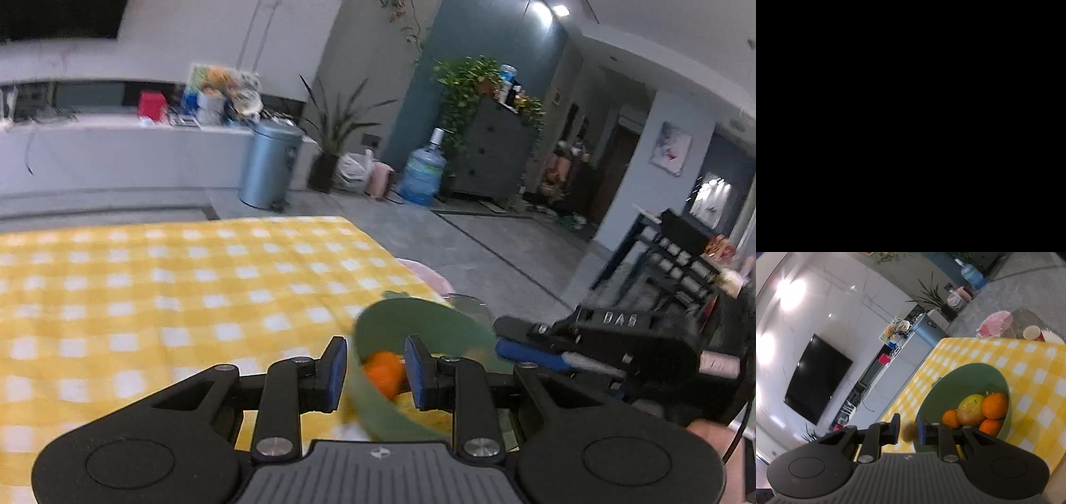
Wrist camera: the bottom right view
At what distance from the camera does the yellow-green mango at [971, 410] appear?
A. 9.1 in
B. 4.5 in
A
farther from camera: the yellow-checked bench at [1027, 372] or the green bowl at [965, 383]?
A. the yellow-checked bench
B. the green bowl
B
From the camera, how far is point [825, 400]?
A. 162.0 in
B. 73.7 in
B
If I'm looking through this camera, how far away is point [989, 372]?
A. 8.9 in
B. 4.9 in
A
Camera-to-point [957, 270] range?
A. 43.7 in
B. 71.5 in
B
